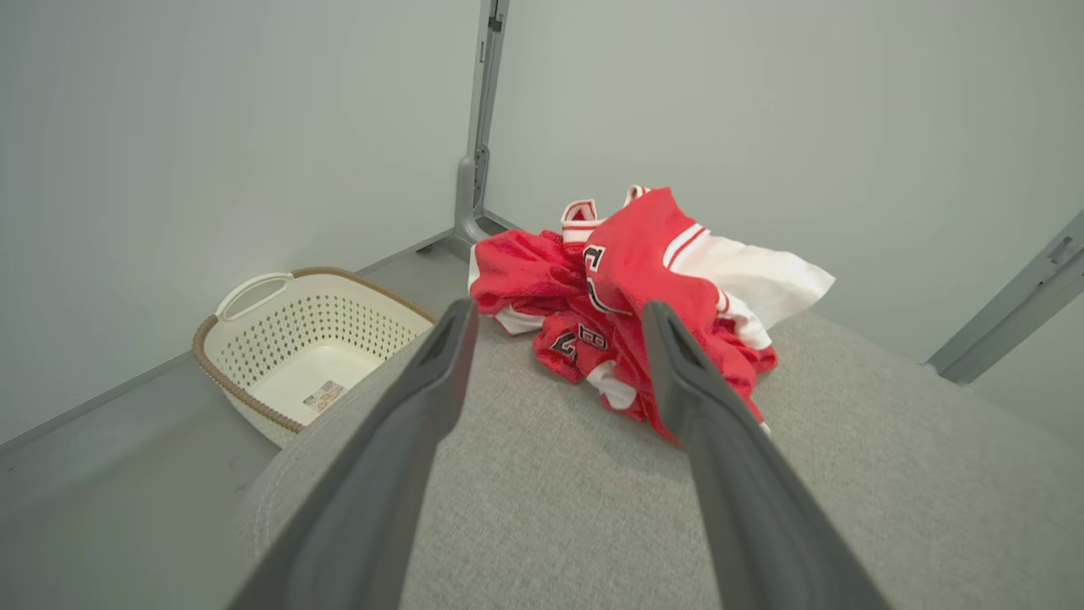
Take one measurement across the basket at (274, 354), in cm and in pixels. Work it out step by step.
Real size ≈ 25.6 cm
Opposite edges: (225, 395), (366, 279)
Apparent size = sqrt((366 - 225)^2 + (395 - 279)^2) = 183 px
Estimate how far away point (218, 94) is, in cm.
45.0
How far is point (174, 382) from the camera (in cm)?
61.9
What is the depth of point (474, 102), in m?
0.81
